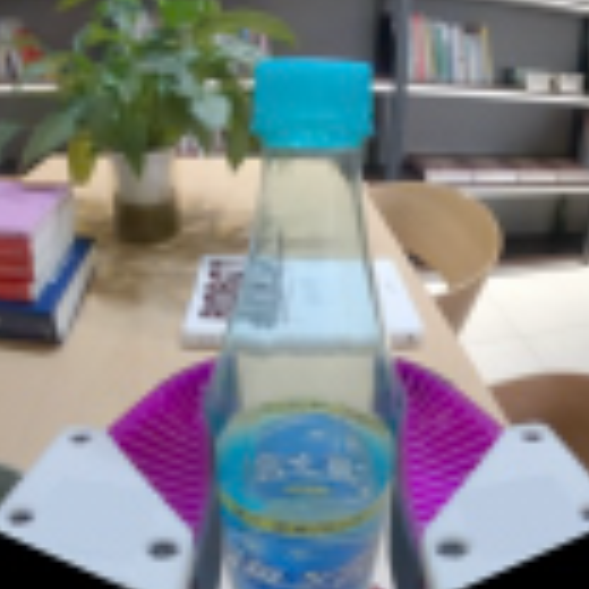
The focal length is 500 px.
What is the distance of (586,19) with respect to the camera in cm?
179.8

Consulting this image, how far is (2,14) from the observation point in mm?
1630

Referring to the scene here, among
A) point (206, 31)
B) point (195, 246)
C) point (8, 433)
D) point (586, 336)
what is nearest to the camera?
point (8, 433)

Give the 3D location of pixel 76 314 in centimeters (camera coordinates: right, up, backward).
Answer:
(-23.3, -3.2, -50.2)

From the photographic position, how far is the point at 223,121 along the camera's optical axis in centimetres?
46.9

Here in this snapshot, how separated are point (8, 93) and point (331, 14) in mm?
1496

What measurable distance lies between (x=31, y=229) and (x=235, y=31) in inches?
14.95

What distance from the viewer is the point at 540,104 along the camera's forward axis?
2053mm

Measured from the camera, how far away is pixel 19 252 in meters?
0.41

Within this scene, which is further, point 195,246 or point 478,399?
point 195,246

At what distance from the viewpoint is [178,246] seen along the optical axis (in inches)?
26.22

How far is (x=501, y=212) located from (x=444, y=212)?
1.63 m

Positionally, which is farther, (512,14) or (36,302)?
(512,14)

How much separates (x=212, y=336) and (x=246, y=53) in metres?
0.33

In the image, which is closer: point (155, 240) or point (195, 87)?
point (195, 87)

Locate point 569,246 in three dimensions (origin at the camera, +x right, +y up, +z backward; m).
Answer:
(1.448, 0.177, -2.335)

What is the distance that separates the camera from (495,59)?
189.8cm

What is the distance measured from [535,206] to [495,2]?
1072 millimetres

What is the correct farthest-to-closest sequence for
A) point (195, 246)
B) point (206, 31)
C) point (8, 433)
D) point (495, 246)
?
point (495, 246), point (195, 246), point (206, 31), point (8, 433)

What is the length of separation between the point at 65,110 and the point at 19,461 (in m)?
0.40

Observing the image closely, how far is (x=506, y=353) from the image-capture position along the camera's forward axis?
165.3 cm

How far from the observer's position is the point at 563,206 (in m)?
2.32

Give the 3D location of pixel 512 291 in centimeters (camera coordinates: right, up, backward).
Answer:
(93.4, -2.8, -200.7)
